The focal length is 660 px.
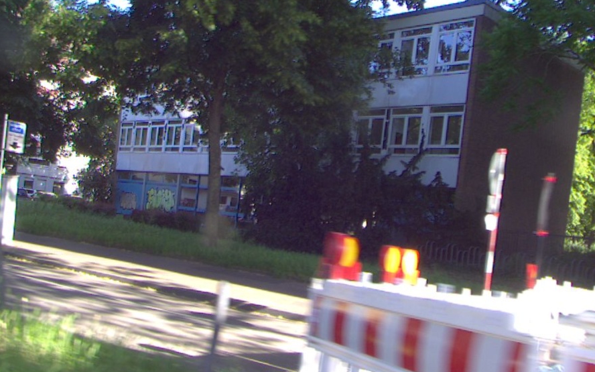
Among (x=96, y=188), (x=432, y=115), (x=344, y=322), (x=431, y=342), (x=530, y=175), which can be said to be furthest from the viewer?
(x=96, y=188)

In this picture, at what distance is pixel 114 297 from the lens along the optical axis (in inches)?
446

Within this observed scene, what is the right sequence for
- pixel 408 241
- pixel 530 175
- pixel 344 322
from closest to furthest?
pixel 344 322
pixel 408 241
pixel 530 175

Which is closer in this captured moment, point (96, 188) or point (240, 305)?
point (240, 305)

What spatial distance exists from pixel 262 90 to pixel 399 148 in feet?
46.8

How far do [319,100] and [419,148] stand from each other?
15.9 metres

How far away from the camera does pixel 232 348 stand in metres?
7.93

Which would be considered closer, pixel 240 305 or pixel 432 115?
pixel 240 305

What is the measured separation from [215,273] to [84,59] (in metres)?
6.30

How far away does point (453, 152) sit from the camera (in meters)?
33.2

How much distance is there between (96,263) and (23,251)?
222cm

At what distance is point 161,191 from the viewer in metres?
48.4

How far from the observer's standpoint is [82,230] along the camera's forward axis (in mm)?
20496

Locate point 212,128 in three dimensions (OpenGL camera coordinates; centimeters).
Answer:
(-259, 167, -2022)

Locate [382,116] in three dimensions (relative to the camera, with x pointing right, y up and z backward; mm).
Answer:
(4296, 3314, -33712)

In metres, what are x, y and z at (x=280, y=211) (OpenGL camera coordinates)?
(-0.72, -1.06, -28.23)

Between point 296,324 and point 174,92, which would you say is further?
point 174,92

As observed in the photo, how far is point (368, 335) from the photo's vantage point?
363 centimetres

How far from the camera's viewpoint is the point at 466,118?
2999cm

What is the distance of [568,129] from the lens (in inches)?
1432

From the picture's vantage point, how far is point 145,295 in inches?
486

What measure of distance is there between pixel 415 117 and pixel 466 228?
6771 mm

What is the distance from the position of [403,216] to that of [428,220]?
1119 millimetres
